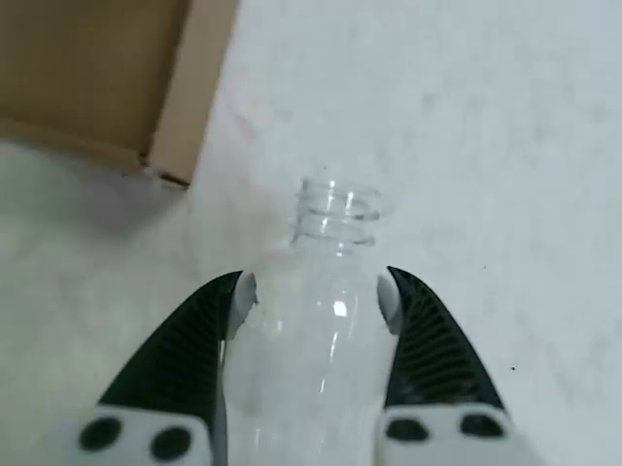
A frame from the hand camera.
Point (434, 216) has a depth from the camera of 19.6 cm.
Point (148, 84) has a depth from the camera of 20.5 cm.
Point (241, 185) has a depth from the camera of 19.7 cm.
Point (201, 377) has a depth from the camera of 9.1 cm.
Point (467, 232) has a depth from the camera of 19.6 cm.
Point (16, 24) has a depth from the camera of 20.6 cm.
